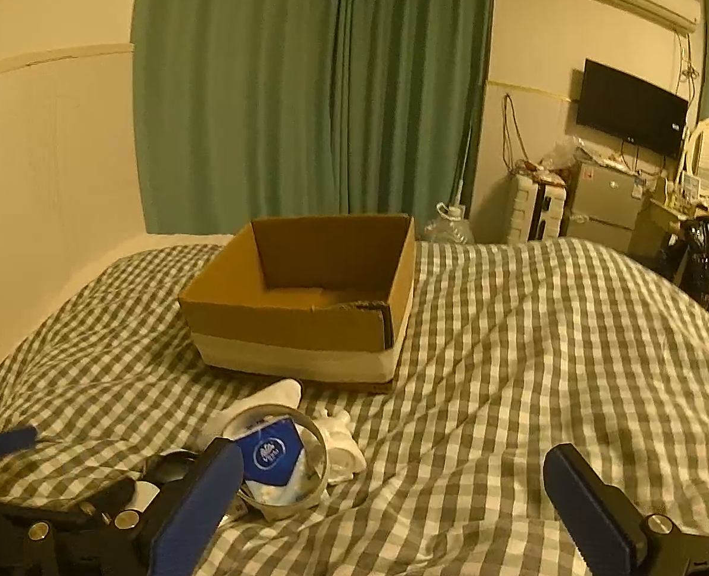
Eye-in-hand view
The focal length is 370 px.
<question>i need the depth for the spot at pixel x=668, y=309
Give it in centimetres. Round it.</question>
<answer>Around 30 cm.</answer>
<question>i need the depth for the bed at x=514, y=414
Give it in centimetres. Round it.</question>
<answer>Around 27 cm.</answer>
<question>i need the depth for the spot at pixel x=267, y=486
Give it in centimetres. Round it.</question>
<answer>Around 23 cm.</answer>
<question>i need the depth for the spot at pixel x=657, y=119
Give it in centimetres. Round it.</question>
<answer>Around 148 cm.</answer>
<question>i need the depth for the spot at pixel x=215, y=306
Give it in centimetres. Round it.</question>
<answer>Around 31 cm.</answer>
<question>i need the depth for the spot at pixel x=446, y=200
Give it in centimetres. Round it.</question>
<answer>Around 205 cm.</answer>
